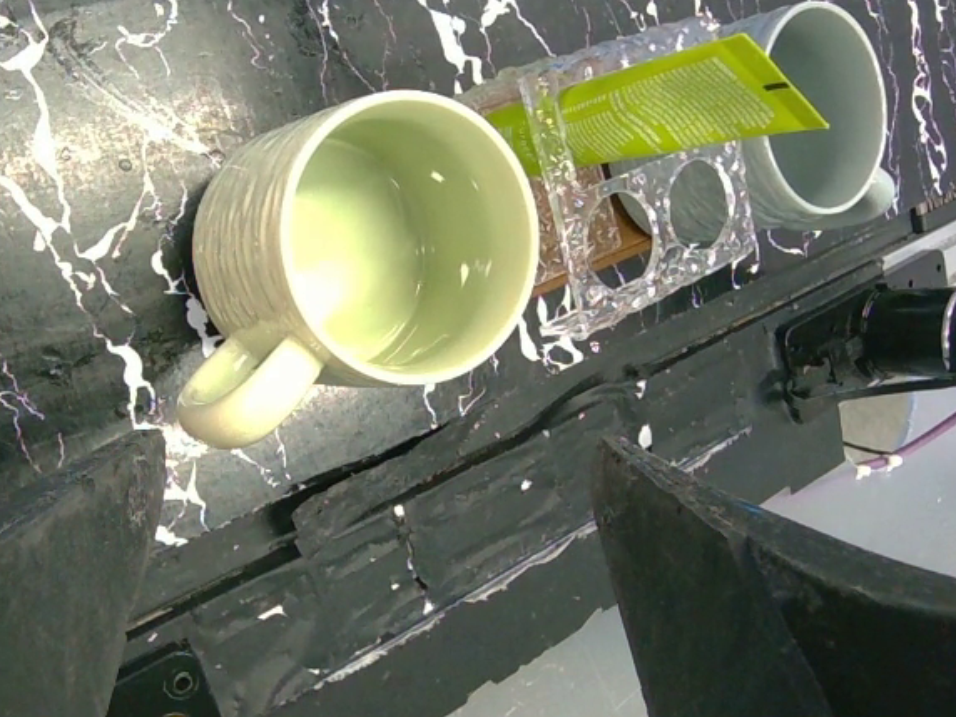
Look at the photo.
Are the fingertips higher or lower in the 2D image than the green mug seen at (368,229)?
The fingertips are lower in the 2D image.
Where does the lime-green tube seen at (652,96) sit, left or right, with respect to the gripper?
It's right for the lime-green tube seen at (652,96).
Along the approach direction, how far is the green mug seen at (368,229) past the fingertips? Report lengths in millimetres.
Close to 148 millimetres.
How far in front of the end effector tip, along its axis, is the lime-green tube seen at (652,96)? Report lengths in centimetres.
Approximately 12 centimetres.
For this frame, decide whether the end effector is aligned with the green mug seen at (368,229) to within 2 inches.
no
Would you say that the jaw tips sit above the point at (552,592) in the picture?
Yes.
